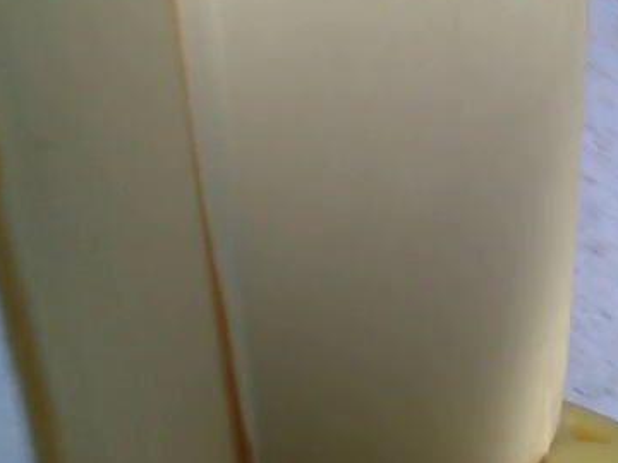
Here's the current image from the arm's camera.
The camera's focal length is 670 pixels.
**Question:** For the spot at (617, 398) and the spot at (332, 263), whose distance to the camera is larger?
A. the spot at (332, 263)
B. the spot at (617, 398)
**Answer:** B

**Question:** For the spot at (541, 434) and the spot at (617, 138), whose distance to the camera is larger?
A. the spot at (617, 138)
B. the spot at (541, 434)
**Answer:** A

**Question:** For the spot at (534, 427) and the spot at (593, 83), whose distance to the camera is larger?
A. the spot at (534, 427)
B. the spot at (593, 83)
**Answer:** B

**Question:** Length of the straight line joining the spot at (617, 138) and the spot at (617, 398)?
A. 0.089 m
B. 0.149 m
**Answer:** A

